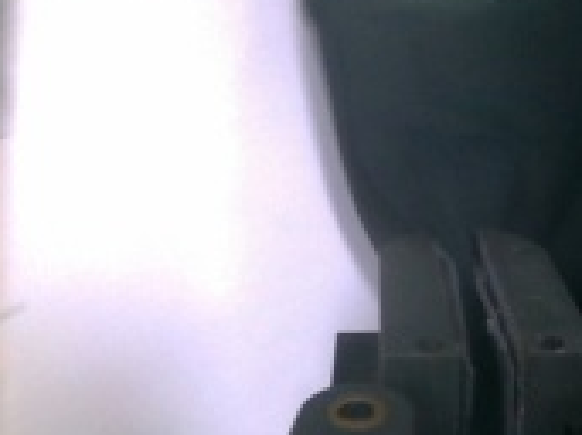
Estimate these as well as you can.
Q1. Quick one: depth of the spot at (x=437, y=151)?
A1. Approximately 5.1 inches.

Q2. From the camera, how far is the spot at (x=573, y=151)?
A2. Approximately 5.2 inches.

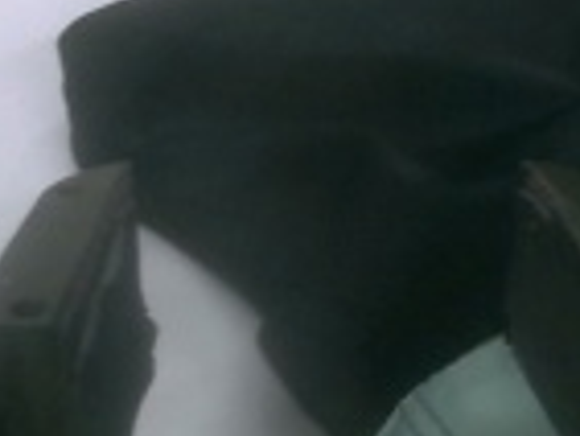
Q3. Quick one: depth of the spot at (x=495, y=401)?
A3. Approximately 4.9 inches.

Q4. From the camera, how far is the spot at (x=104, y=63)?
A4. Approximately 6.4 inches.

